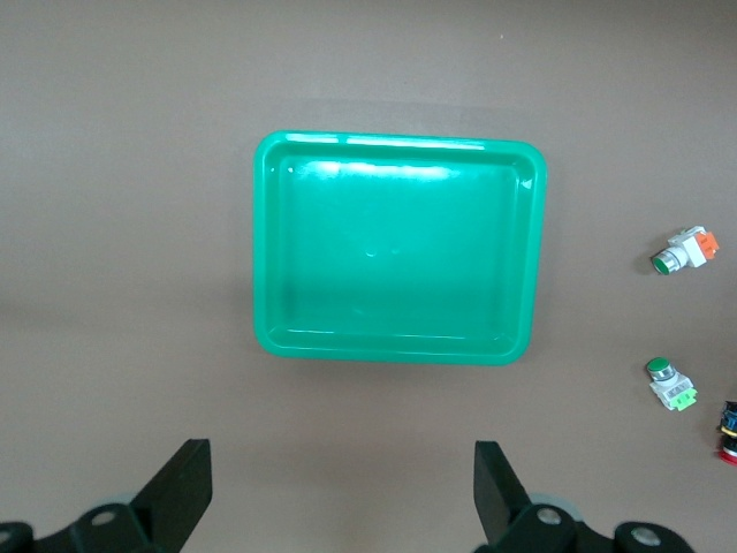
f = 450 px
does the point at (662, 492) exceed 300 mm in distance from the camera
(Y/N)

Y.

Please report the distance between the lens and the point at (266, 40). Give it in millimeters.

507

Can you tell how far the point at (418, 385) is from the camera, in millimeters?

578

